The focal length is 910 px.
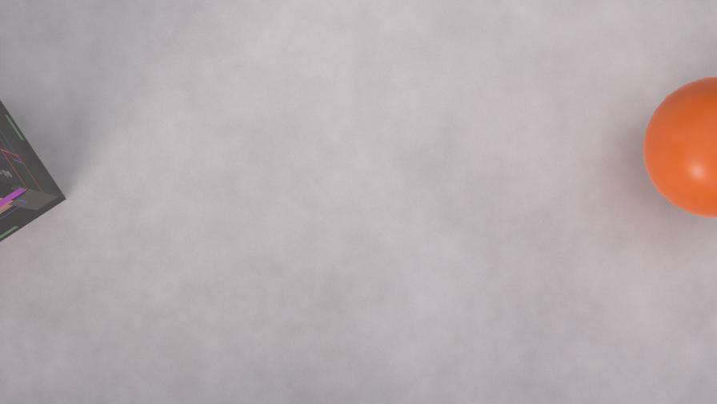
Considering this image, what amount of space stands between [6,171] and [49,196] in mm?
60

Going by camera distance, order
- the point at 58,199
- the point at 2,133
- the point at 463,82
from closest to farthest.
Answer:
the point at 2,133 → the point at 58,199 → the point at 463,82

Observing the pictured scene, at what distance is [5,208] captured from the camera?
0.416m

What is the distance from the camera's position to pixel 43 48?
0.484m

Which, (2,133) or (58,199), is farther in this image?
(58,199)

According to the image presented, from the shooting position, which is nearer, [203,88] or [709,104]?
[709,104]

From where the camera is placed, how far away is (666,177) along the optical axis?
0.460 m

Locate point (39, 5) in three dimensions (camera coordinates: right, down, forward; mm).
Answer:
(-170, -105, 485)

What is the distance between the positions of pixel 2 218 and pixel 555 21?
30.7 cm

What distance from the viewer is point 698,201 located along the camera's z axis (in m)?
0.455

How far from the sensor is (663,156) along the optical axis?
0.457m

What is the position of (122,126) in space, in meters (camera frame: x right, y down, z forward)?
(-0.126, -0.040, 0.484)

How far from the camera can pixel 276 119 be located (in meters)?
0.490

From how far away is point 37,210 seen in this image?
461 millimetres

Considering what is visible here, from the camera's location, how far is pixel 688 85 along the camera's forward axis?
18.34 inches

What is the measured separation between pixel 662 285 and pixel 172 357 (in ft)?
0.879

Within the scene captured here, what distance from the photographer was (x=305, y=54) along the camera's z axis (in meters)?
0.494

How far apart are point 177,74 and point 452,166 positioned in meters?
0.157

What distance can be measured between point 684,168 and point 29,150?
33.1 centimetres

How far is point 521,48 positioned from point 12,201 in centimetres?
27.6

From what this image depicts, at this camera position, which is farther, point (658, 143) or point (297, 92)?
point (297, 92)

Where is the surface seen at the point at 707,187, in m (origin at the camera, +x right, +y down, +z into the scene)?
(0.172, -0.007, 0.447)

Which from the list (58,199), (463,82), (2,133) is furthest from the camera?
(463,82)
